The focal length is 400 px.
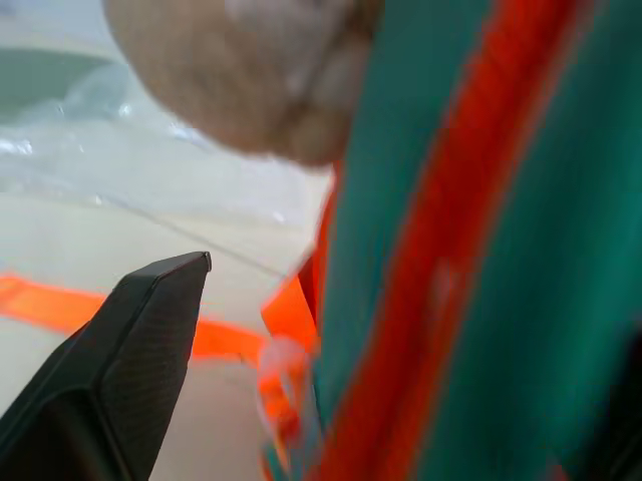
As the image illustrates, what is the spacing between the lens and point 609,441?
0.06 metres

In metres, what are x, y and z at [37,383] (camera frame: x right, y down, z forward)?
(-0.040, 0.021, 0.057)

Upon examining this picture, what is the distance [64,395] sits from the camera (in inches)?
2.13

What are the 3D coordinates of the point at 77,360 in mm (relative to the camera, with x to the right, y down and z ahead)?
(-36, 18, 59)

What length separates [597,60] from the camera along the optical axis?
0.06 metres

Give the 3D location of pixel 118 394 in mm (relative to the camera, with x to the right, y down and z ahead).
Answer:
(-30, 23, 59)

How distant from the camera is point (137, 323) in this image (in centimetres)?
6.4

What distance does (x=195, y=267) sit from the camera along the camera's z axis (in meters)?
0.09

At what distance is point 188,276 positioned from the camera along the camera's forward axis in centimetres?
8.7

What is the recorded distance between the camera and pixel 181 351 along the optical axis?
8.2cm

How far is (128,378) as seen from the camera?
6.2cm

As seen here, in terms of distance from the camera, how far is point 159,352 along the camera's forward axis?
71mm
